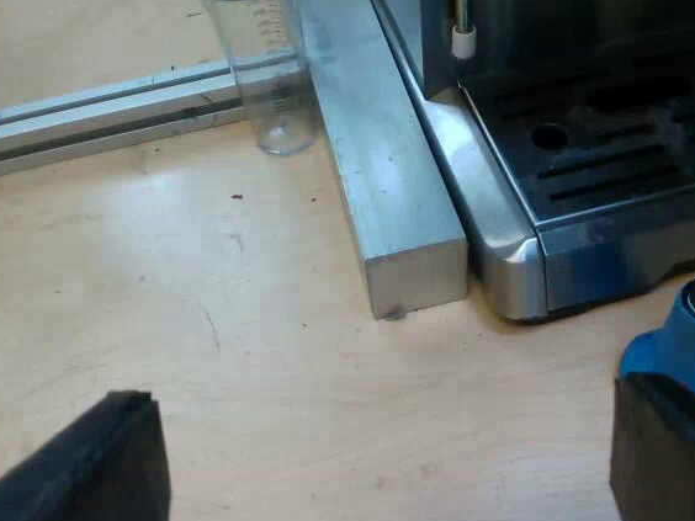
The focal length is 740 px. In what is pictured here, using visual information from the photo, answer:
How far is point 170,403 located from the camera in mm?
376

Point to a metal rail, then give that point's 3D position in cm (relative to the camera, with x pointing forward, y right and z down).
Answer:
[100, 112], at (48.3, -15.6, -9.4)

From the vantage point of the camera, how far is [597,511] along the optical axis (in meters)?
0.32

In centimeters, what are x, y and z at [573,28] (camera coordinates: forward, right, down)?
(40.9, 12.3, -12.6)

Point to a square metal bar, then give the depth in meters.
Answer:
[377, 166], 0.391 meters

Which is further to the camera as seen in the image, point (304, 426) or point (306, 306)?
point (306, 306)

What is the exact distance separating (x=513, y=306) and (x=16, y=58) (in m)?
0.43

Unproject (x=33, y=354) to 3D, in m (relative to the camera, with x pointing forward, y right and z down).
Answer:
(0.406, -0.167, 0.050)

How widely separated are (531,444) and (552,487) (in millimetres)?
21

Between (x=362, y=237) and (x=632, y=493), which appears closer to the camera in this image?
(x=632, y=493)

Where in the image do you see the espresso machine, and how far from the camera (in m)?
(605,143), 0.375 m

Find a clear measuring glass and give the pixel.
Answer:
[264,51]

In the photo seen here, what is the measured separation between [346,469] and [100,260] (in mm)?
200

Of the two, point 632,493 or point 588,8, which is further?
point 588,8

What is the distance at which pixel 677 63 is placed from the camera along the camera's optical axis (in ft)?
1.33

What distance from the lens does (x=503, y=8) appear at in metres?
0.39

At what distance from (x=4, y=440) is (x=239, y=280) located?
0.463 ft

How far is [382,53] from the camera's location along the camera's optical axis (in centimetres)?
45.3

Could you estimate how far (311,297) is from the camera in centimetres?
40.7

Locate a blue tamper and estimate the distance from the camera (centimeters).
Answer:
(689, 343), 30.2 centimeters

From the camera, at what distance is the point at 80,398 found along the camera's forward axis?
38.4 cm

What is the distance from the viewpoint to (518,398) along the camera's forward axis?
0.35 metres
